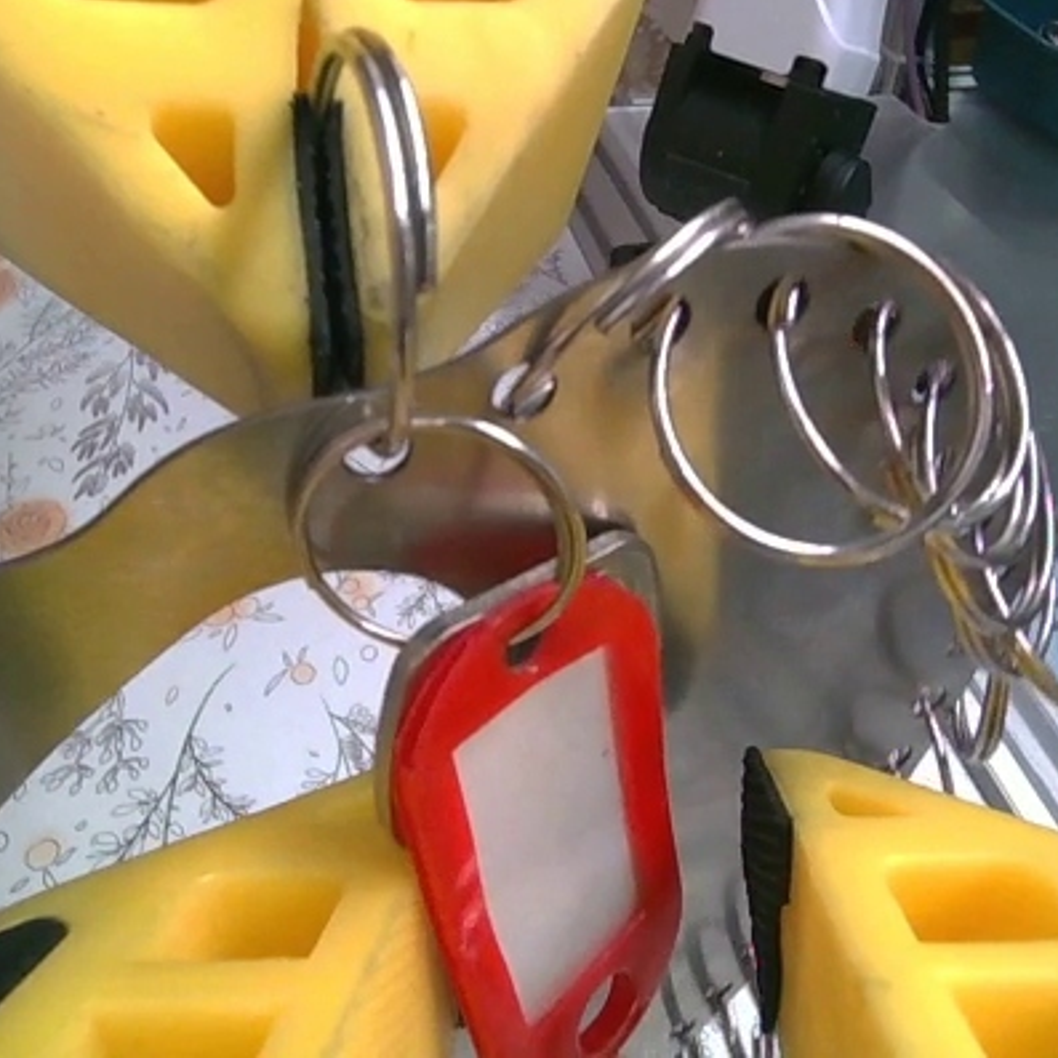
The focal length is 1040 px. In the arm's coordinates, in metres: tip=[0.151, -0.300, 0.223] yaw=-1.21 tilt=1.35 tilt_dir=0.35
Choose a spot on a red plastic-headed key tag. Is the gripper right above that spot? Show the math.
Red plastic-headed key tag: at (536, 803)
Going straight down, the gripper lands at: (615, 799)
Offset right in the image ~ -0.007 m
Offset up in the image ~ -0.012 m
Image right, in the arm's axes = (cos(yaw), sin(yaw)) = (cos(-1.21), sin(-1.21)) = (0.353, -0.936)
Image up, in the arm's axes = (-sin(yaw), cos(yaw)) = (0.936, 0.353)
Move = offset right * image right + offset up * image up = -0.007 * (0.353, -0.936) + (-0.012) * (0.936, 0.353) = (-0.014, 0.002) m
Target = tip + move = (0.151, -0.300) + (-0.014, 0.002) = (0.137, -0.298) m
Length of the move = sqrt((-0.014)**2 + 0.002**2) = 0.014 m
Lined up (within 0.02 m)? 0.014 < 0.02, so yes
